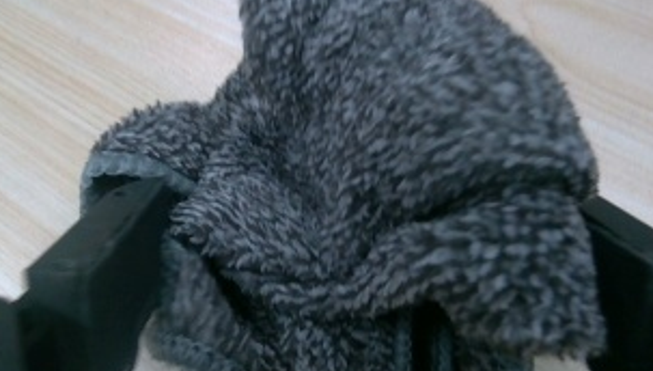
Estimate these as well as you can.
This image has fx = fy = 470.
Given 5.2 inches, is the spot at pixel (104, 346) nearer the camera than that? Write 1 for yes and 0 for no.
1

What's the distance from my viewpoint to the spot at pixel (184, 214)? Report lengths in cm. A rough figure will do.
Looks like 8 centimetres.

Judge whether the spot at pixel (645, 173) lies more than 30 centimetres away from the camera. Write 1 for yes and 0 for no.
0

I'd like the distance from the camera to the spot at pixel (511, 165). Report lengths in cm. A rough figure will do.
About 6 centimetres.

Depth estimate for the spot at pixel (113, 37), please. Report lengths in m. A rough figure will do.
Somewhere near 0.16 metres.

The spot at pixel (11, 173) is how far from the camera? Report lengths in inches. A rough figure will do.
Its depth is about 5 inches.

